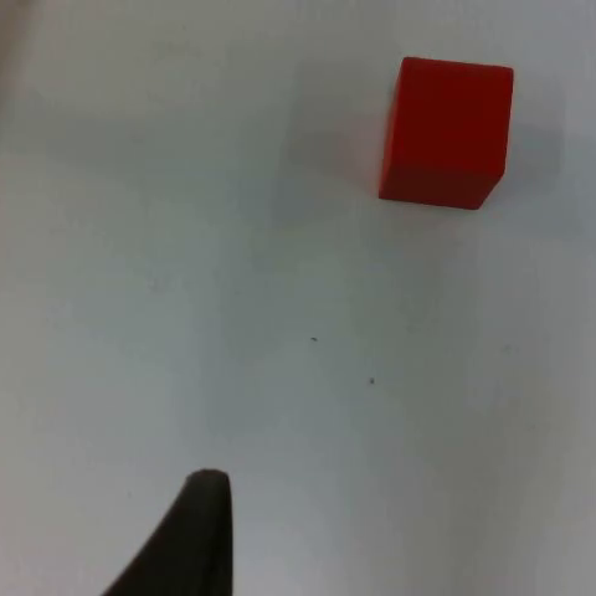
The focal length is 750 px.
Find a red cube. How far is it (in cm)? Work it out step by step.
Pixel: (445, 155)
Endpoints: (439, 205), (455, 62)
Apparent size = sqrt((455 - 439)^2 + (205 - 62)^2) = 144 px
Physical size ≈ 6.6 cm
Distance = focal length * physical size / apparent size = 750 * 6.6 / 144 = 34.4 cm
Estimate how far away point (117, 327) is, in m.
0.37
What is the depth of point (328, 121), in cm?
38.9
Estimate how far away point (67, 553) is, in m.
0.35
